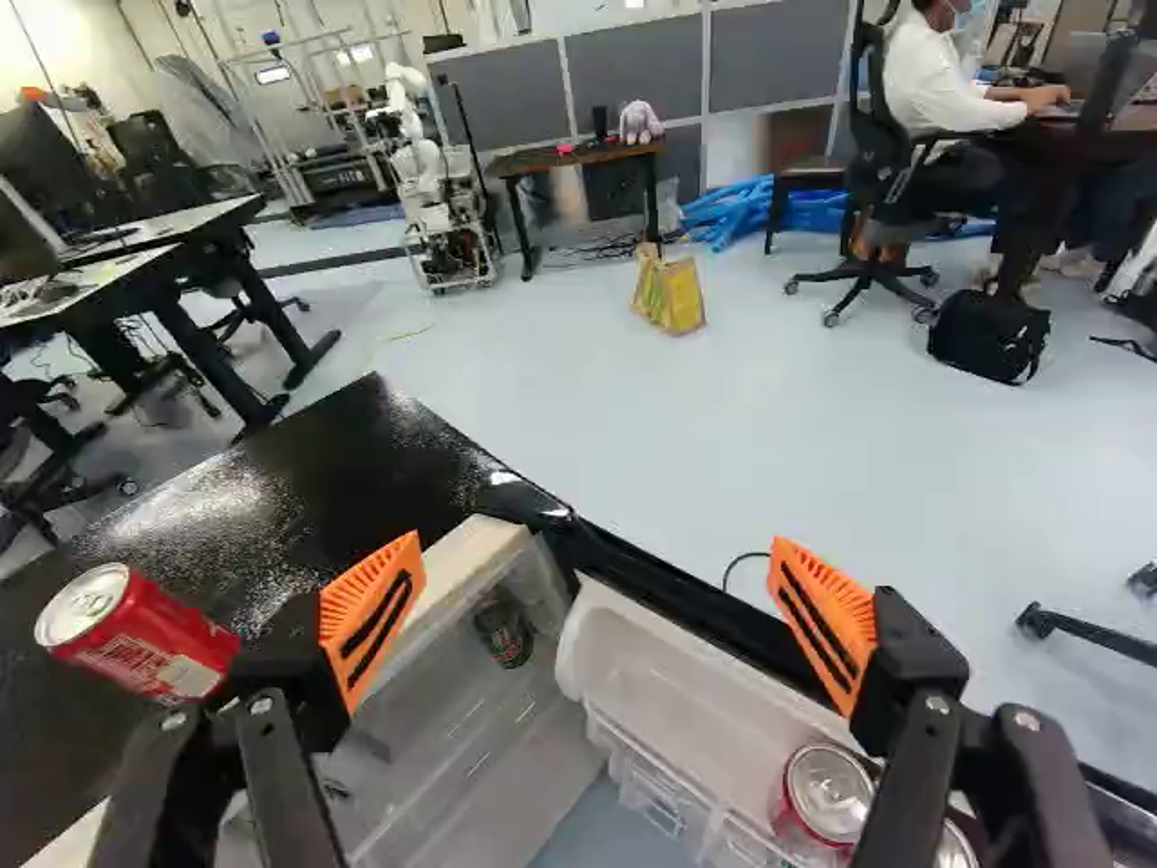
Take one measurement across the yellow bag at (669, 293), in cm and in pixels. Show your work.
Real size ≈ 30.9 cm
Edge pixels: (666, 329), (673, 261)
Size in the image = √((673 - 666)² + (329 - 261)²) = 68 px
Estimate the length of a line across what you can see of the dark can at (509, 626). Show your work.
Real size ≈ 6.6 cm
Edge pixels: (483, 642), (525, 618)
Size in the image = √((525 - 483)² + (642 - 618)²) = 48 px
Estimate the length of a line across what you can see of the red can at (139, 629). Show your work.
Real size ≈ 5.7 cm
Edge pixels: (115, 678), (160, 589)
Size in the image = √((160 - 115)² + (678 - 589)²) = 100 px
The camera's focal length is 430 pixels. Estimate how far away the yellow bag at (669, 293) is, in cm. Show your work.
Depth = focal length × real size / size in the image = 430 × 30.9 / 68 = 195.4 cm
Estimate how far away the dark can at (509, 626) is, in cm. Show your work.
Depth = focal length × real size / size in the image = 430 × 6.6 / 48 = 59.1 cm
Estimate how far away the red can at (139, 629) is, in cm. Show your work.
Depth = focal length × real size / size in the image = 430 × 5.7 / 100 = 24.5 cm
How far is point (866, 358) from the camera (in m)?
1.801
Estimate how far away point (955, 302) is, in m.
1.598
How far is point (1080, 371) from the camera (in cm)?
157.2
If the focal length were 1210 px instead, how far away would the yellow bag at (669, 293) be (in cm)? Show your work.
Depth = focal length × real size / size in the image = 1210 × 30.9 / 68 = 549.8 cm
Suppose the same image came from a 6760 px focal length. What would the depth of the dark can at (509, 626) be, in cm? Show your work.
Depth = focal length × real size / size in the image = 6760 × 6.6 / 48 = 929.5 cm
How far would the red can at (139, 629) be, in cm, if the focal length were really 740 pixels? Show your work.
Depth = focal length × real size / size in the image = 740 × 5.7 / 100 = 42.2 cm
